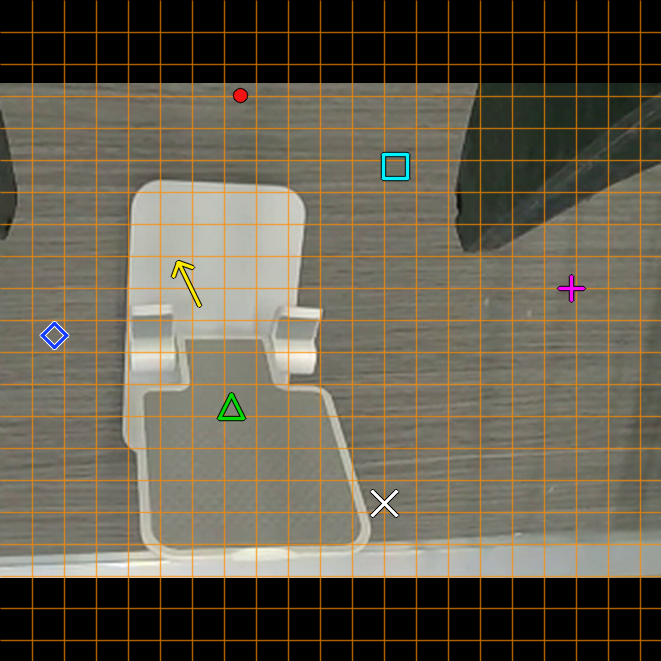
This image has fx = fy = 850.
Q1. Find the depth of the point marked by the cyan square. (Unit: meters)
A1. 0.334 m

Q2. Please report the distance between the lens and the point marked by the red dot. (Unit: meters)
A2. 0.309 m

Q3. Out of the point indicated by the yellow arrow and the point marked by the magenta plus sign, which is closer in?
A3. The point indicated by the yellow arrow

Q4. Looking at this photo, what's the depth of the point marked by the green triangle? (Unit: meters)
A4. 0.269 m

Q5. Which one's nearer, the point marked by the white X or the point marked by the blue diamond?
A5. The point marked by the blue diamond

